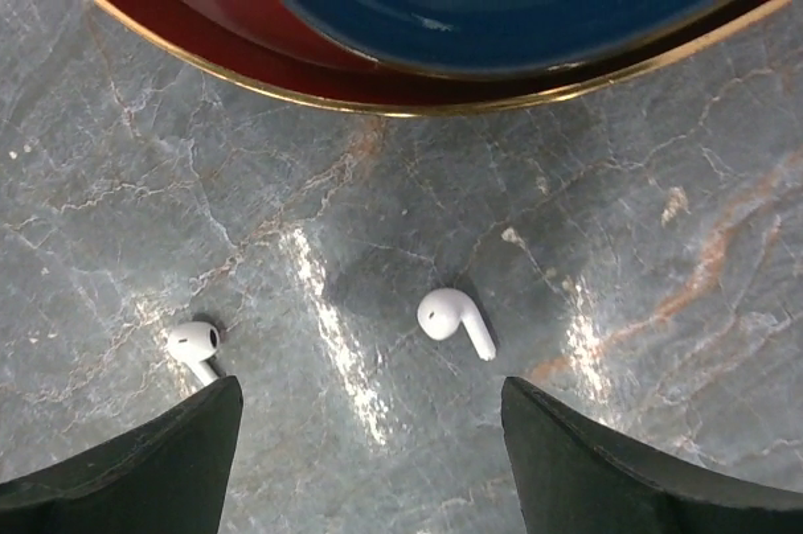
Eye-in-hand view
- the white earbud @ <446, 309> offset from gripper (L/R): 24 mm right
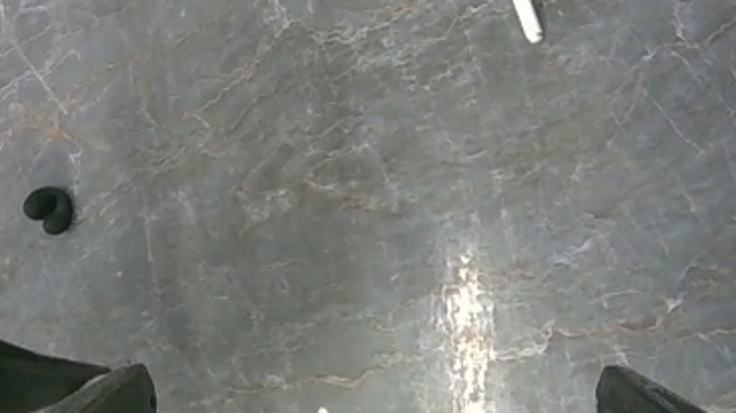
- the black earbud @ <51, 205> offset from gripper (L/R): 173 mm left
